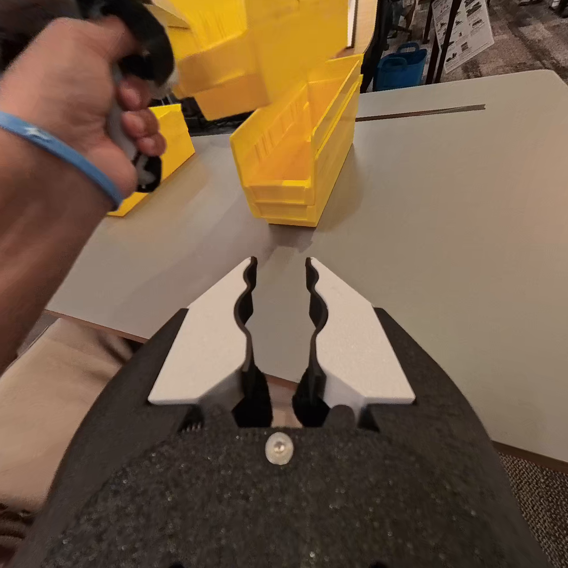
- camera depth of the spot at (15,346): 15 cm
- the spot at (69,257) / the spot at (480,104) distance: 70 cm
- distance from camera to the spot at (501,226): 28 cm
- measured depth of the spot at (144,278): 35 cm
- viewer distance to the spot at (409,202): 34 cm
